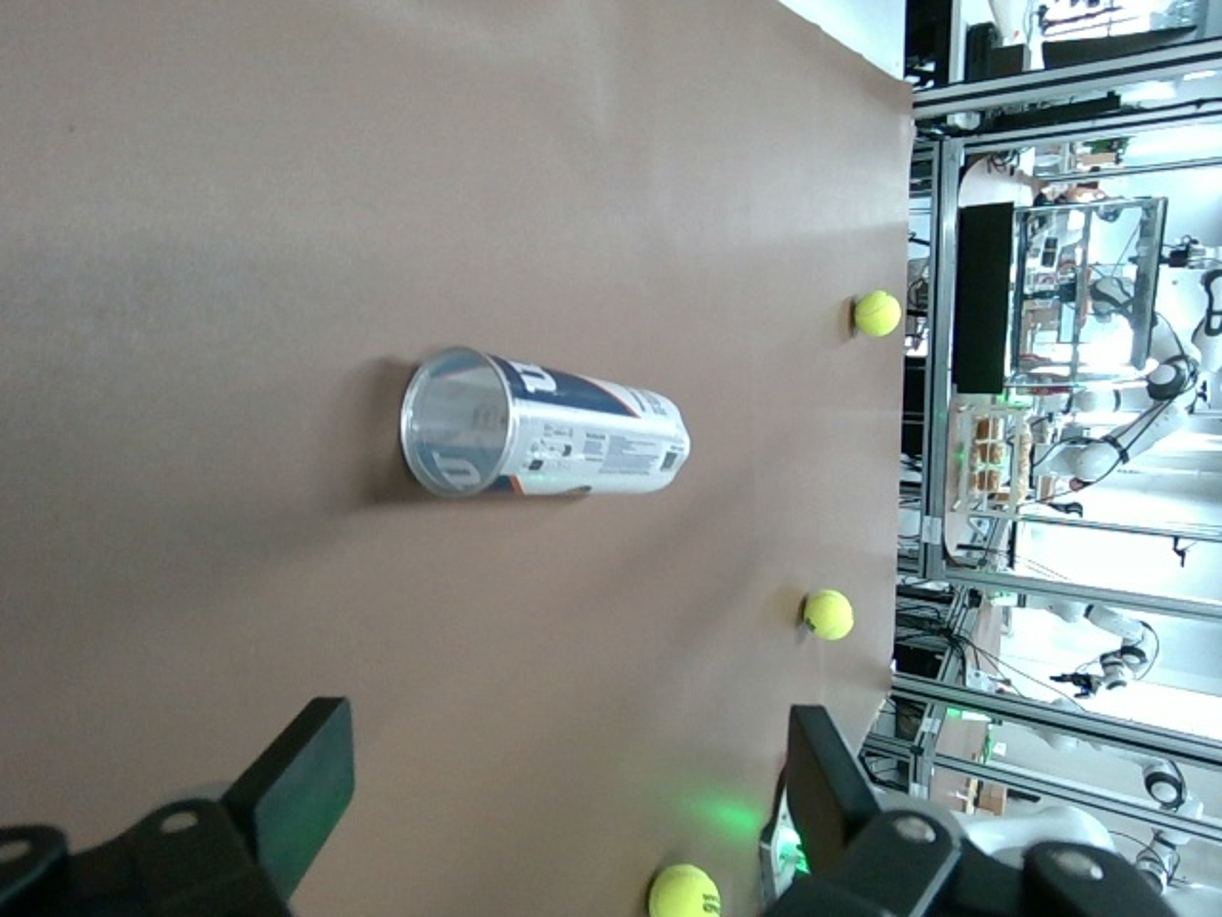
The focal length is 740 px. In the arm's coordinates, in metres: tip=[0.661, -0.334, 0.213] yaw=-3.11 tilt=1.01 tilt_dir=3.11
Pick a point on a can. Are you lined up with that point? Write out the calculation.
Can: at (506, 449)
Spot straight below the gripper: (109, 597)
Offset right in the image ≈ 0.168 m
Offset up in the image ≈ 0.041 m
Image right, in the arm's axes = (cos(yaw), sin(yaw)) = (cos(-3.11), sin(-3.11)) = (-1.000, -0.032)
Image up, in the arm's axes = (-sin(yaw), cos(yaw)) = (0.032, -1.000)
Move = offset right * image right + offset up * image up = 0.168 * (-1.000, -0.032) + 0.041 * (0.032, -1.000) = (-0.167, -0.046) m
New position = tip + move = (0.661, -0.334) + (-0.167, -0.046) = (0.494, -0.380) m
Length of the move = sqrt((-0.167)^2 + (-0.046)^2) = 0.173 m
Lined up (within 0.02 m)? 0.173 >= 0.02, so no
